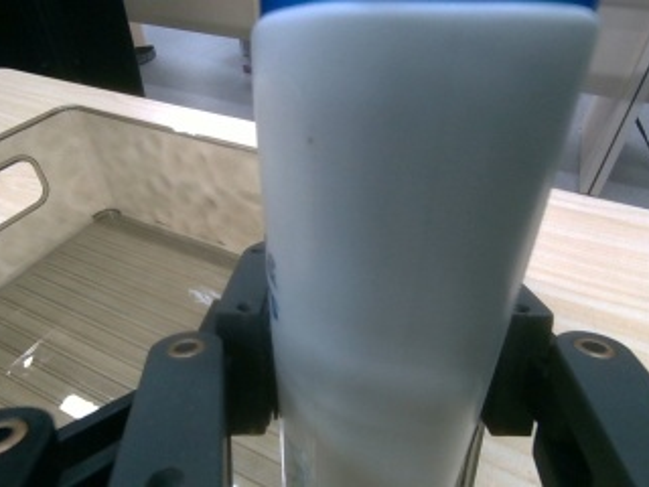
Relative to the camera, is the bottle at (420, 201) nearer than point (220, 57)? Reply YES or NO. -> YES
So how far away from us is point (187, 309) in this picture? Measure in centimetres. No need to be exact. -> Estimated at 24 centimeters.
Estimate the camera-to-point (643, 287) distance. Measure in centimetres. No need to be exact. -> Depth: 25 centimeters.
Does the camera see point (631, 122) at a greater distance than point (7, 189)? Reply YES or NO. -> YES
